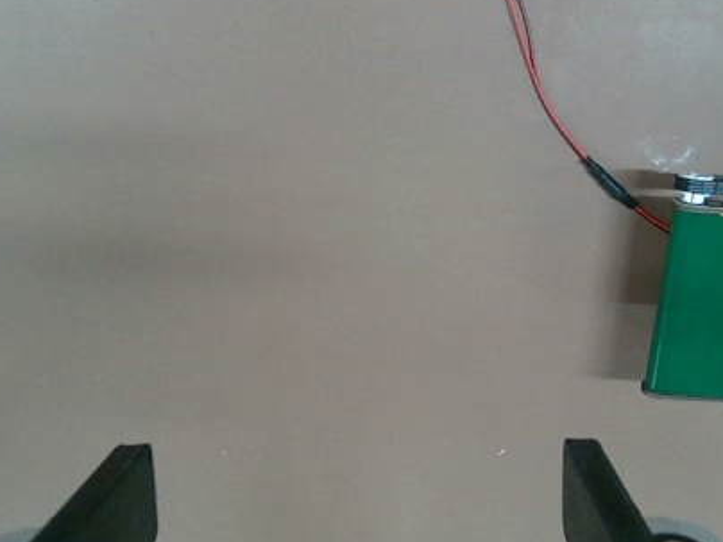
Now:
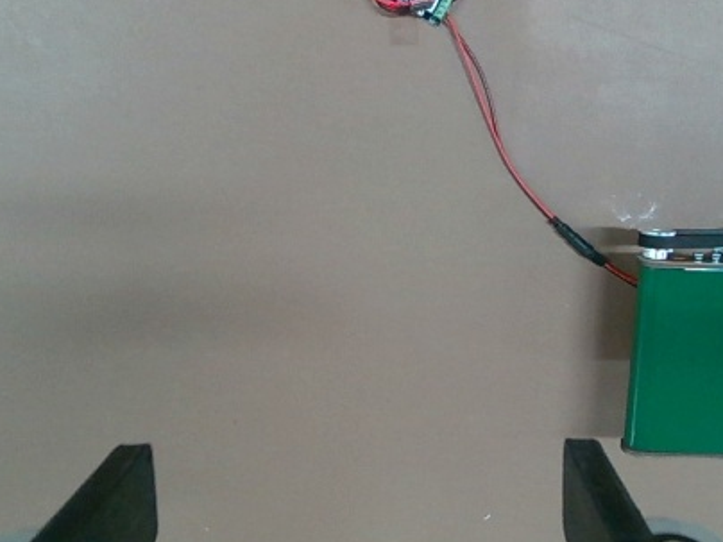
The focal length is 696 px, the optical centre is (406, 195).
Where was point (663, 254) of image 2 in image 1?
[699, 199]
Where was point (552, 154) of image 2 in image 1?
[588, 92]
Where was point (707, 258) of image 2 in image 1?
out of view
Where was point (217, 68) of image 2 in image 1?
out of view
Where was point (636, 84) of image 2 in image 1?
[680, 23]
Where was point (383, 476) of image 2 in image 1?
[400, 409]
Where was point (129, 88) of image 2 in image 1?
[154, 4]
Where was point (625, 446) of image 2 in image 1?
[646, 388]
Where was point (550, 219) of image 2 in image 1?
[583, 158]
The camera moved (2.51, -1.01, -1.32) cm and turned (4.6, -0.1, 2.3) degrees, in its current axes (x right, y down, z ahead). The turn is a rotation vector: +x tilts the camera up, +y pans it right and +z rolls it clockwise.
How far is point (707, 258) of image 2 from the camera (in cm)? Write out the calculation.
Match in image 1: out of view, so can't triangulate
Depth by eye ≈ 54.2 cm
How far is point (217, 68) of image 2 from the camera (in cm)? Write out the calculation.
Match in image 1: out of view, so can't triangulate
Depth by eye ≈ 56.3 cm
